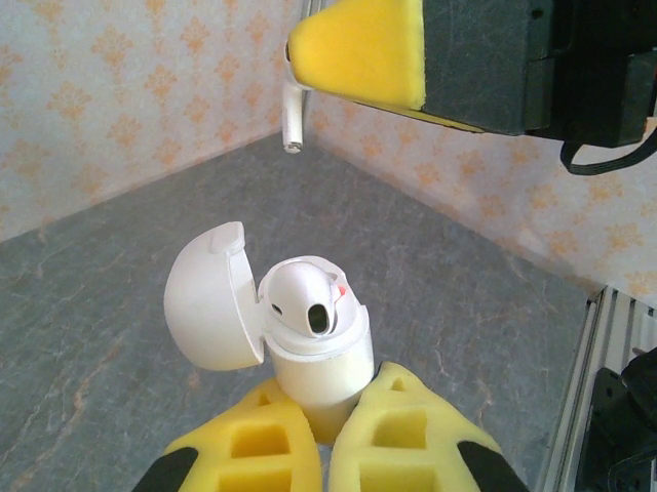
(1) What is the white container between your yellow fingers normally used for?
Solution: It is normally used to store and charge wireless earbuds.
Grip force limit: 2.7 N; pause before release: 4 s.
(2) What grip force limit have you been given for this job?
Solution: The grip force limit is 2.7 N.
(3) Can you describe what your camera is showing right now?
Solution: Two yellow gripper fingers at the bottom of the view hold a white earbud case with its rounded lid open and an earbud inside. Above it, another yellow-tipped gripper holds a second white earbud by its body, with the stem hanging down. Behind them are a grey marbled surface and pale walls with an orange floral pattern.
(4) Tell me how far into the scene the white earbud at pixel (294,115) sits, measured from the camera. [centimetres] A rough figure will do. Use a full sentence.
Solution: The range from the camera to the white earbud at pixel (294,115) is 13 centimetres.
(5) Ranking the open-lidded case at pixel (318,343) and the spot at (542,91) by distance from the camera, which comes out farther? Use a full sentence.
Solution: Given the open-lidded case at pixel (318,343) and the spot at (542,91), the farther one from the lens is the spot at (542,91).
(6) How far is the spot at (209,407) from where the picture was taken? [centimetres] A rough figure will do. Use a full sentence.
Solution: The spot at (209,407) appears at a camera distance of 43 centimetres.
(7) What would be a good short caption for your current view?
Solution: Two robot grippers handling wireless earbuds and their case
